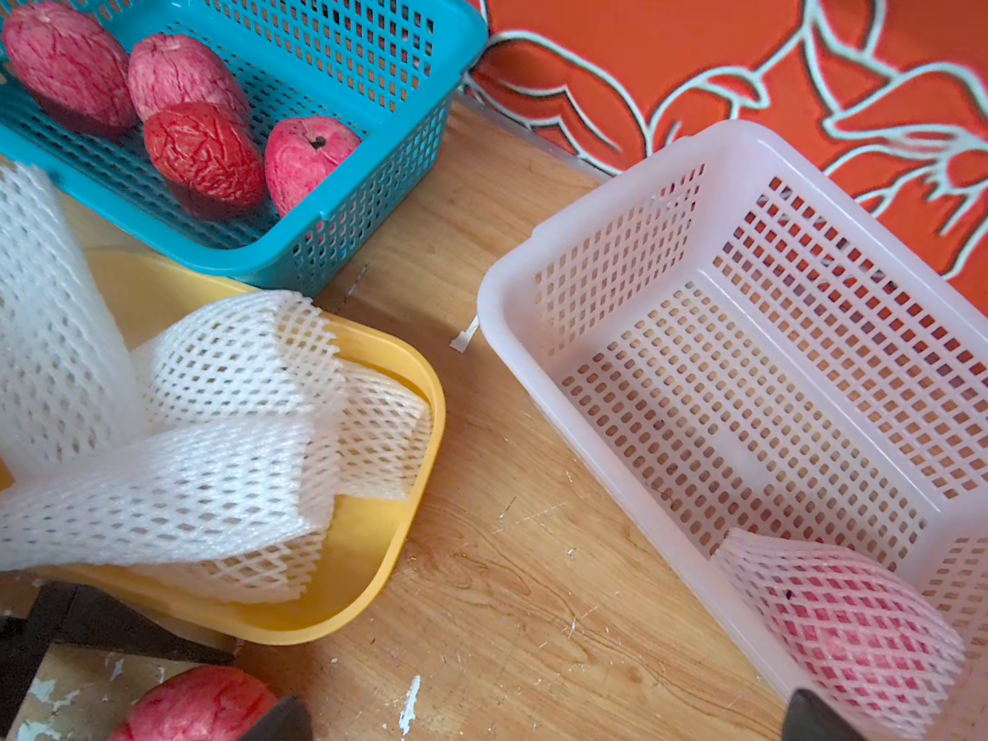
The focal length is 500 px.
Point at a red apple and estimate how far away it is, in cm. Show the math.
Pixel: (310, 143)
Endpoints: (267, 185), (334, 119)
Span in the image = sqrt((334 - 267)^2 + (185 - 119)^2) = 94 px
Physical span: about 6.3 cm
Depth = focal length * physical span / span in the image = 500 * 6.3 / 94 = 33.5 cm
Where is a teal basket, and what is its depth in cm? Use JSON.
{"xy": [365, 63], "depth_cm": 41.1}
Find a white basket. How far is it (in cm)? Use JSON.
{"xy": [770, 379], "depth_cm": 40.2}
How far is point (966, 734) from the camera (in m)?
0.250
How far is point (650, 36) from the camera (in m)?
0.388
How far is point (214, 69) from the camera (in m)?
0.358
